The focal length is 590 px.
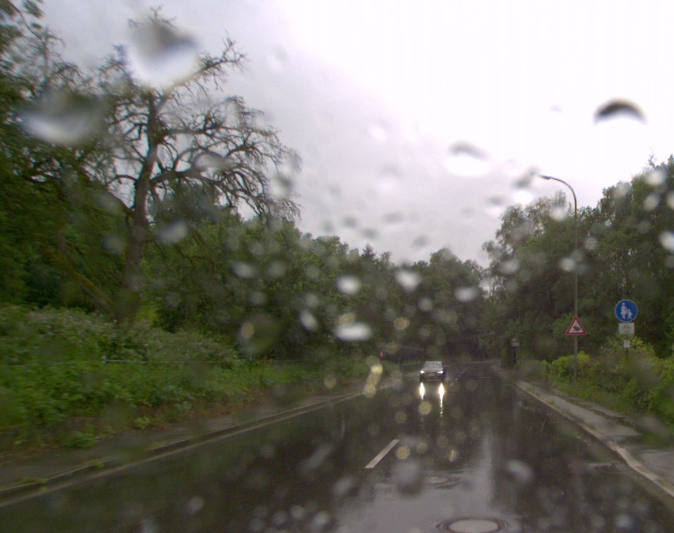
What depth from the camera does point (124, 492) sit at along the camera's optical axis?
1249 centimetres

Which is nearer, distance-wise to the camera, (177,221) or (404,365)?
(177,221)

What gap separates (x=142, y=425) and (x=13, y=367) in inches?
103

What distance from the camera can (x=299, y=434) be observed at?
23.3 metres

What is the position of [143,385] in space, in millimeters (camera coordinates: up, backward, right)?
(-2613, -13683, -3987)

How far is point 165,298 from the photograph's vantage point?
2541 cm

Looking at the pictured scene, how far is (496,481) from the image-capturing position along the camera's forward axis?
6.81 metres

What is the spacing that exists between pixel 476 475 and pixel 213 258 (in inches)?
809

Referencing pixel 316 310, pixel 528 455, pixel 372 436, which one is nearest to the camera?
pixel 528 455

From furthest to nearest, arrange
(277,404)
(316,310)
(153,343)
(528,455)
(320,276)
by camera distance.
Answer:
(320,276) > (316,310) > (277,404) > (153,343) > (528,455)

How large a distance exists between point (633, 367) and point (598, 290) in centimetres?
2347

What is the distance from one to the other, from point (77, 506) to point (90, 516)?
28cm

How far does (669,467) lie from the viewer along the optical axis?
6.80 meters

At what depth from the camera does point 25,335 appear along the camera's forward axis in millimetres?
14552

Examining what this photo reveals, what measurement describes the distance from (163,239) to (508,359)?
55.5 meters

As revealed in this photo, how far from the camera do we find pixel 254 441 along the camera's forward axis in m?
19.0

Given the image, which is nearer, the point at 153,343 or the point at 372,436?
the point at 153,343

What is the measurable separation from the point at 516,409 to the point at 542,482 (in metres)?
46.3

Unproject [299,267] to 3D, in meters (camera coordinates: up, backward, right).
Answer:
(-0.15, -26.40, -1.33)

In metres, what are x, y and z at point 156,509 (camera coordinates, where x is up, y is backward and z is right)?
(-5.32, -13.57, -3.86)

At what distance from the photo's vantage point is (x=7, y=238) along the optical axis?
12106 millimetres

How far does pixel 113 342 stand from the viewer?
56.0 ft

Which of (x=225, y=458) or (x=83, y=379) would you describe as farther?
(x=225, y=458)
